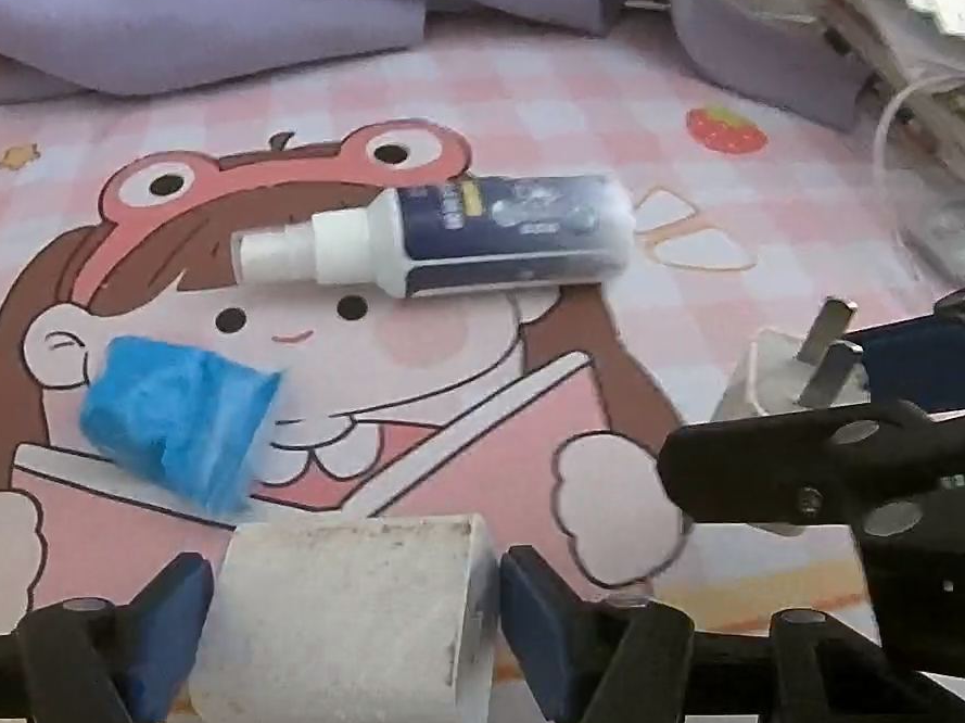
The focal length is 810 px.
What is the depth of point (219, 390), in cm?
20.0
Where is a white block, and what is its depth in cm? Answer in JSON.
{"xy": [348, 632], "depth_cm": 12.9}
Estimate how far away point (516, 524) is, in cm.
19.1
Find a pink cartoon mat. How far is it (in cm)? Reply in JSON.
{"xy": [740, 187], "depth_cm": 28.2}
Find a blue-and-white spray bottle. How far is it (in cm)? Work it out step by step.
Position in the image: (467, 244)
Edge pixels: (229, 255), (638, 221)
Apparent size = √((638 − 229)² + (255 − 221)²) = 410 px
True size ≈ 12.0 cm
Distance = focal length × true size / apparent size = 810 × 12.0 / 410 = 23.7 cm
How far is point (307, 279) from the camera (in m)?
0.236
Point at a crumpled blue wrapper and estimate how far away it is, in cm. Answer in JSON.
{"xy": [180, 420], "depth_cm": 19.5}
